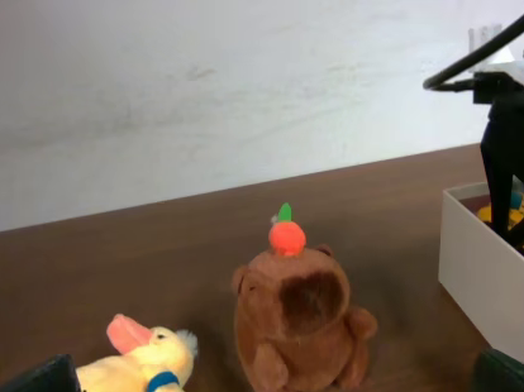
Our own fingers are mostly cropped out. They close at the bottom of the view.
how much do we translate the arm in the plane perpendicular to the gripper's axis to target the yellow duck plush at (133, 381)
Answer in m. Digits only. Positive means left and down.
[0.093, 0.130]
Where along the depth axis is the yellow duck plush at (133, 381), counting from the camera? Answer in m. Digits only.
0.261
